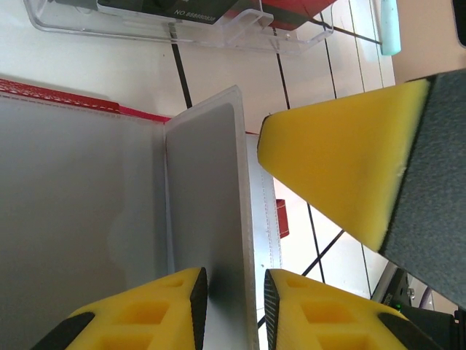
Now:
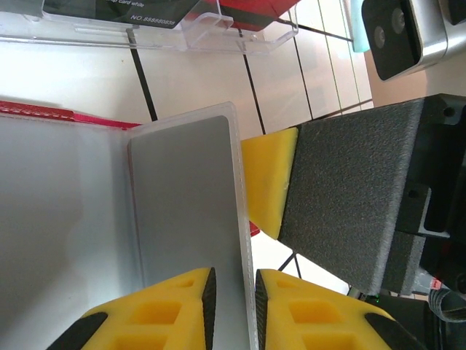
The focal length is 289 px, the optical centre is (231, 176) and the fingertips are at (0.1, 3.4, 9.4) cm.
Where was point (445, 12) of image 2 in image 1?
out of view
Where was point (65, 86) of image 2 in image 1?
[112, 78]
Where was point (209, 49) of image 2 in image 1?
[244, 47]
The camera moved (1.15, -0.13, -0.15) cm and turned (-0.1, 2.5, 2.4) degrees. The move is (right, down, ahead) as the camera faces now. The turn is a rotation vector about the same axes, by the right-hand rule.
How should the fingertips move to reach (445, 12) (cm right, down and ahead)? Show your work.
In image 1: out of view, so can't triangulate
Estimated depth ~ 10.4 cm
Right of the camera = (x - centre x) * depth / focal length = (445 - 231) * 10.4 / 289 = 7.7 cm
Down from the camera = (y - centre y) * depth / focal length = (12 - 176) * 10.4 / 289 = -5.9 cm
Offset = (right, down, depth) - fingertips = (7.7, -5.9, 10.4) - (0.1, 3.4, 9.4) = (7.6, -9.3, 1.0) cm
Between the fingers? no
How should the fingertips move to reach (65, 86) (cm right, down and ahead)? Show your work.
In image 1: (112, 78)
Lens distortion: small
Without the rotation = (112, 78) rotated by (0.1, -2.5, -2.4) degrees = (93, 81)
Shift in x = 93 - 65 = 28 px
Pixels from centre = 93 - 231 = -138 px
Depth = (focal length * move right - pixels from centre * move ahead) / shift = (289 * 1.15 - (-138) * (-0.15)) / 28 = (332.35 - 20.7) / 28 = 311.65 / 28 = 11.1 cm
Right of the camera = (x - centre x) * depth / focal length = (65 - 231) * 11.1 / 289 = -6.4 cm
Down from the camera = (y - centre y) * depth / focal length = (86 - 176) * 11.1 / 289 = -3.5 cm
Offset = (right, down, depth) - fingertips = (-6.4, -3.5, 11.1) - (0.1, 3.4, 9.4) = (-6.5, -6.9, 1.7) cm
Between the fingers? no
